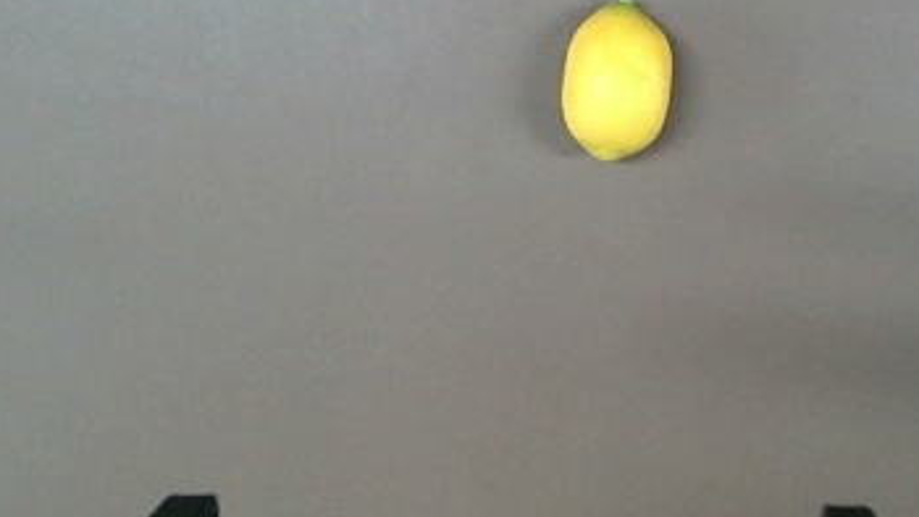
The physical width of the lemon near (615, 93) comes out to 0.06 m.
